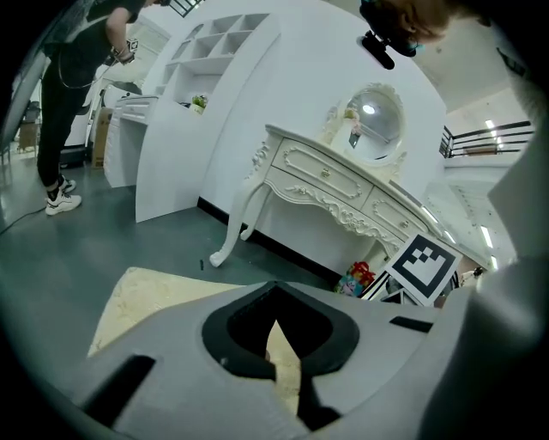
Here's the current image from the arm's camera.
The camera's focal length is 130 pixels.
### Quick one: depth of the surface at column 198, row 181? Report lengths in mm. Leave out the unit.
1004

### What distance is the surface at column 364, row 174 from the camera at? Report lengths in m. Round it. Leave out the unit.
0.42

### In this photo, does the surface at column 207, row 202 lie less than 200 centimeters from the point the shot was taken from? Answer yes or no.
Yes.

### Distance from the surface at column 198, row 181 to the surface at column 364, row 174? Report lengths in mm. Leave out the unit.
1167

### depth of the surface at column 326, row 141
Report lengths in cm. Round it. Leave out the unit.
74

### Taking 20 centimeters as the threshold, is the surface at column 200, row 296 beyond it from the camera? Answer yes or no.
No.

